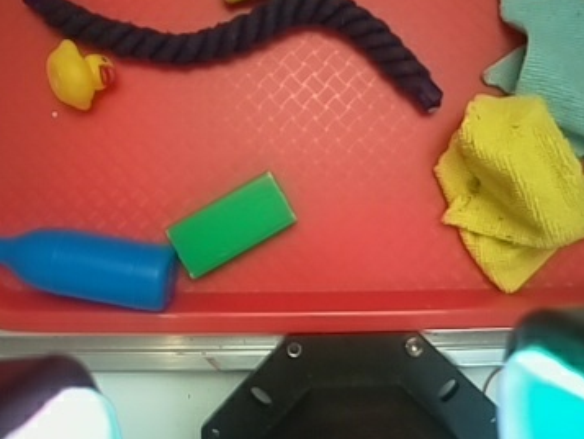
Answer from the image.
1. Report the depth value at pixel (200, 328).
Close to 271 mm.
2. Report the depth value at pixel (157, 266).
257 mm from the camera.
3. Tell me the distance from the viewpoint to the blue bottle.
It's about 257 mm away.
